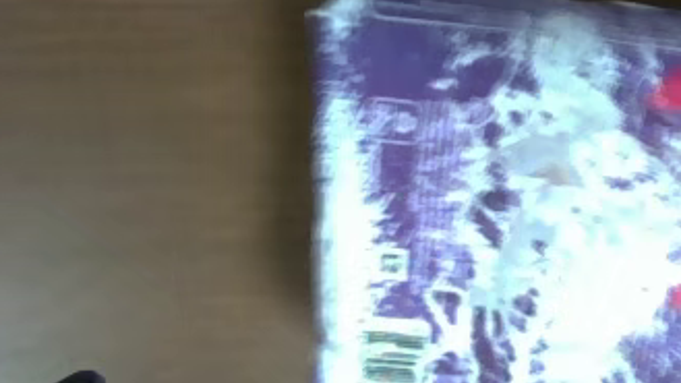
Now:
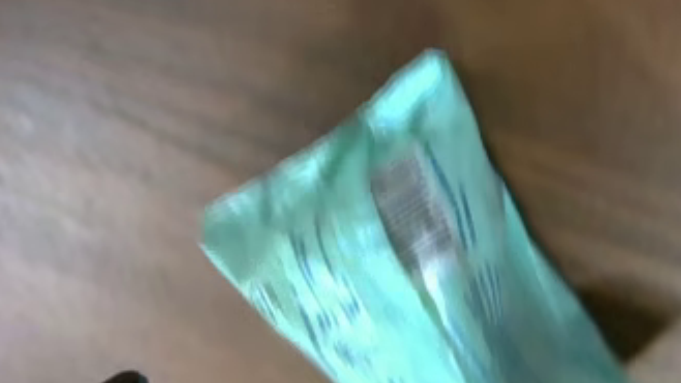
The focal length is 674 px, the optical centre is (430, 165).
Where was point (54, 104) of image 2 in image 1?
out of view
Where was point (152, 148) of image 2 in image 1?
out of view
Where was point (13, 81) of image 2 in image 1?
out of view
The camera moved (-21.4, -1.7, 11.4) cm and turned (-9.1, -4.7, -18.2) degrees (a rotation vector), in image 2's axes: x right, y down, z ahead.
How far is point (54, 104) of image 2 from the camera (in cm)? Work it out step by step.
Match in image 1: out of view, so can't triangulate
Depth by eye ≈ 19.6 cm
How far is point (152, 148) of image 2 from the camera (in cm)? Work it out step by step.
Match in image 1: out of view, so can't triangulate
Depth by eye ≈ 19.2 cm
